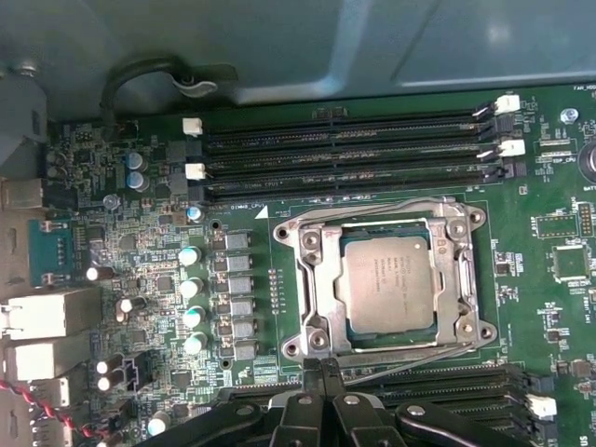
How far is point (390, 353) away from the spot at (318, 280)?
Roughly 4.9cm

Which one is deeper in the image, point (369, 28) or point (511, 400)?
Point (511, 400)

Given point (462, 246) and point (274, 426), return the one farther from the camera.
Point (462, 246)

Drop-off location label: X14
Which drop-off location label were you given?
The drop-off location label is X14.

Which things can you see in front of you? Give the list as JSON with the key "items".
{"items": ["green circuit board", "processor", "metal socket frame", "black memory slots", "cylindrical capacitors", "red wire", "black cable", "metal case", "black gripper"]}

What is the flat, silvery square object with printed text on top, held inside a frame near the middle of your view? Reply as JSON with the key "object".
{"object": "computer processor (CPU)"}

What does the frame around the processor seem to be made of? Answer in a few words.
Shiny silver metal

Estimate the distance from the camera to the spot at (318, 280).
Roughly 17.1cm

